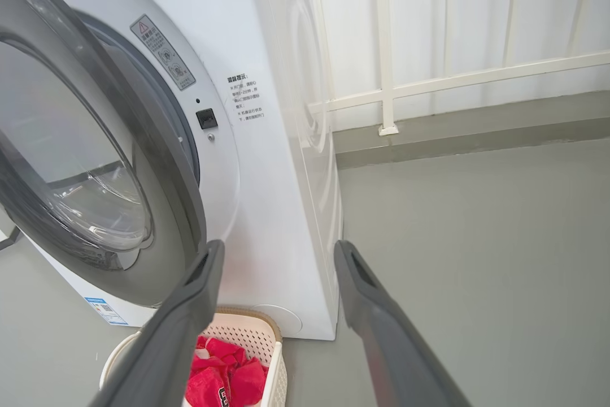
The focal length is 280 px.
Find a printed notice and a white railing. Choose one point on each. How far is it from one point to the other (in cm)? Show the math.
Printed notice: at (241, 85), depth ~ 30.1 cm
White railing: at (532, 68), depth ~ 96.5 cm
Difference across the image ~ 110.0 cm
Depth difference = 96.5 - 30.1 = 66.4 cm
Straight-line distance = sqrt(difference across the image**2 + depth difference**2) = sqrt(110.0**2 + 66.4**2) = 128.5 cm
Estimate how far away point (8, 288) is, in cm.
122.9
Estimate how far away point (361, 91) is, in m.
1.20
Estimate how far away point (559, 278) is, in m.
0.56
